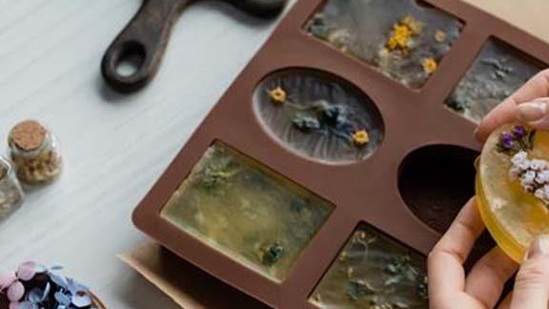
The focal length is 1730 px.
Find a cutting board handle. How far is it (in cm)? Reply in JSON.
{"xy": [142, 39], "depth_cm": 96.1}
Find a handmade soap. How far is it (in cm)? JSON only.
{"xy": [247, 212], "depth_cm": 90.1}
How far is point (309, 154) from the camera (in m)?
0.918
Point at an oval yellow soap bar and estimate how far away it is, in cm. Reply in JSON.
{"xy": [536, 194], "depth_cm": 86.0}
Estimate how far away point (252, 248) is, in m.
0.892
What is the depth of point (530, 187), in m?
0.861
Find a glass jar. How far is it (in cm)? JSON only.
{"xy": [34, 153], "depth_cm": 91.0}
